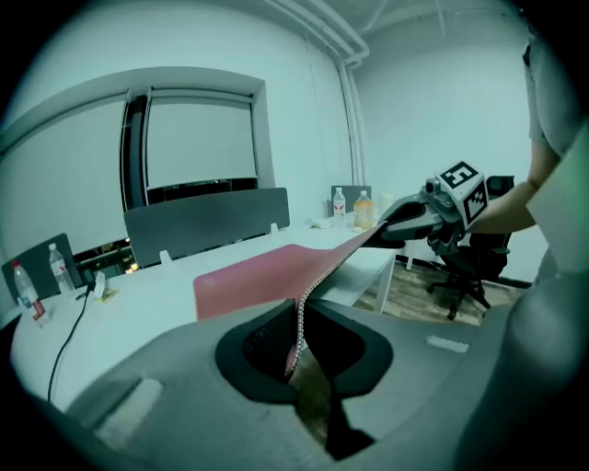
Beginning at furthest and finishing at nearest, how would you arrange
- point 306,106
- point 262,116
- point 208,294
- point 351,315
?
1. point 306,106
2. point 262,116
3. point 208,294
4. point 351,315

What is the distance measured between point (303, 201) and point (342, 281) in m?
0.753

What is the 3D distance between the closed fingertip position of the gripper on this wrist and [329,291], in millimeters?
203

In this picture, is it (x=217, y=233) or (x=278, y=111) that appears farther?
(x=278, y=111)

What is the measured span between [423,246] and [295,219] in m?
1.638

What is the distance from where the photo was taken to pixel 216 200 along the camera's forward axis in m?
0.553

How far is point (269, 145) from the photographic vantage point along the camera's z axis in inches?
29.85

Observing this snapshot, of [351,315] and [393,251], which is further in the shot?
[393,251]

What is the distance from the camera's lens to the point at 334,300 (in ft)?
0.846

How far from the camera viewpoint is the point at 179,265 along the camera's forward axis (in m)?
0.439

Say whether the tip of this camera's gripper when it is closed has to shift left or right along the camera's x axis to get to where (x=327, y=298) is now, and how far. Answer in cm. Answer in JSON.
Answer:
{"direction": "right", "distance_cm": 5.7}

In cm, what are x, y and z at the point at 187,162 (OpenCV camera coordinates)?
(-61.7, -40.3, 62.3)

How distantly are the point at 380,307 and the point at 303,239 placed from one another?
2.072ft

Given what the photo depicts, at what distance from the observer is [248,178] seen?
2.918ft

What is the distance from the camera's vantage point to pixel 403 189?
1.286 meters

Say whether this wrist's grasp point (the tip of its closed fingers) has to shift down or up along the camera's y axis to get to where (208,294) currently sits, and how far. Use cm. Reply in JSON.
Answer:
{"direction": "down", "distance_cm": 8.3}

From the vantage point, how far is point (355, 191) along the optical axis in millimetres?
1246

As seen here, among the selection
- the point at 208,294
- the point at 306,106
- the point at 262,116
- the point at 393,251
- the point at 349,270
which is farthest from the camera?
the point at 306,106

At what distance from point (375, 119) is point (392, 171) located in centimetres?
68.2

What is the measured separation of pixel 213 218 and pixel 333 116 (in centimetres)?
143.2

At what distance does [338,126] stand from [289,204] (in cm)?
105.5

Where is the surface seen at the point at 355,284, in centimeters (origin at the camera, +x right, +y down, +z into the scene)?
(13.9, 12.1, 29.7)

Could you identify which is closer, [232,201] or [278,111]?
[232,201]

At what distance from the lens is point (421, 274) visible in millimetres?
1289

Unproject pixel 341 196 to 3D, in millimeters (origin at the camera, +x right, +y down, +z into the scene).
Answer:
(249, -197, 714)

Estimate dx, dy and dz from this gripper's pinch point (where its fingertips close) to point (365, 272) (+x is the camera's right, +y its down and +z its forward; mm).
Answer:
(177, 52, 226)

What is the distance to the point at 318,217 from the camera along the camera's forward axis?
111.9cm
